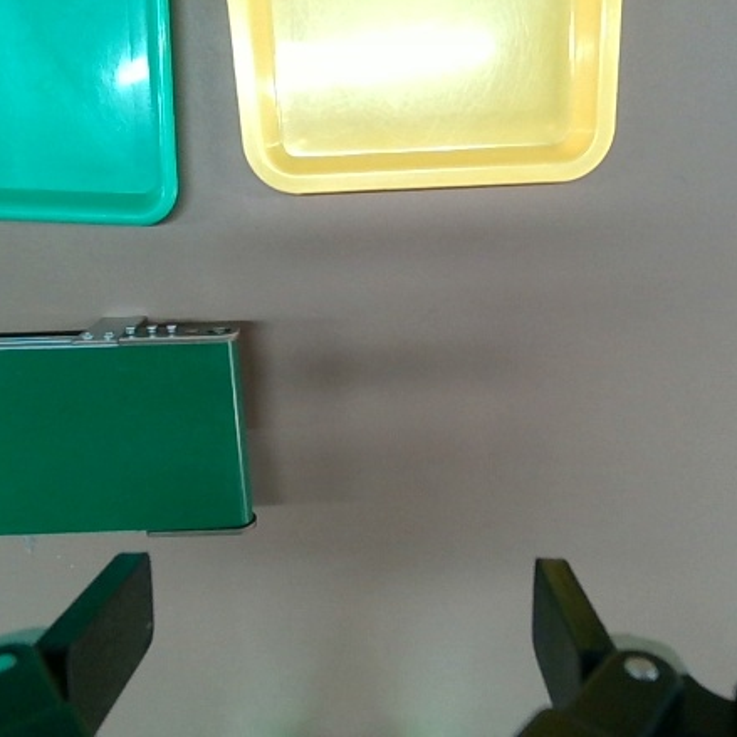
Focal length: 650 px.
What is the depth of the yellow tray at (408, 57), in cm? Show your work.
Physical size ≈ 26.4 cm
Opposite edges: (235, 62), (616, 62)
Apparent size = 616 − 235 = 381 px
Distance = focal length × physical size / apparent size = 650 × 26.4 / 381 = 45.0 cm
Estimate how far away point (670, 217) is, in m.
0.509
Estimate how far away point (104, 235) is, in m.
0.498
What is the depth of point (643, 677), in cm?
10.1
